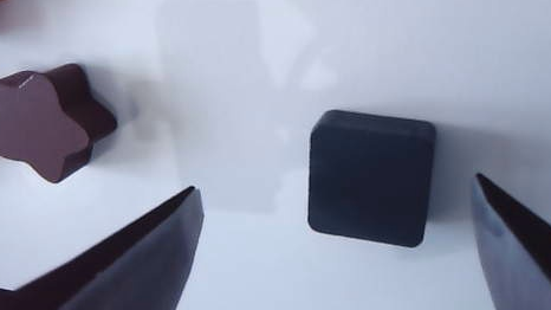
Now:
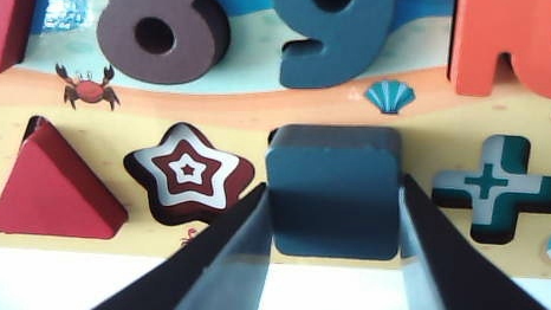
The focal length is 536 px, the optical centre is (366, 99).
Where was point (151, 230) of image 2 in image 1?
out of view
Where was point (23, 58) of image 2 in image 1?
out of view
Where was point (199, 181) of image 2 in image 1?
out of view
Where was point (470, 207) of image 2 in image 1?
out of view
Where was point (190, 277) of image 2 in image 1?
on the gripper
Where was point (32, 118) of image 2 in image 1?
out of view
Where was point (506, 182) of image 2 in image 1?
out of view
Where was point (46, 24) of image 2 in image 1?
out of view
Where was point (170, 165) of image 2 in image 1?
out of view
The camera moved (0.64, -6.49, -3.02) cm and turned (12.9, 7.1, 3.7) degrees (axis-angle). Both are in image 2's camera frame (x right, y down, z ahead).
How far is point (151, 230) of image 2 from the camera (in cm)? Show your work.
Match in image 1: out of view, so can't triangulate
Estimated depth ≈ 15.2 cm
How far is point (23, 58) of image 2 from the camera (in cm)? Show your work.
Match in image 1: out of view, so can't triangulate
Estimated depth ≈ 12.9 cm
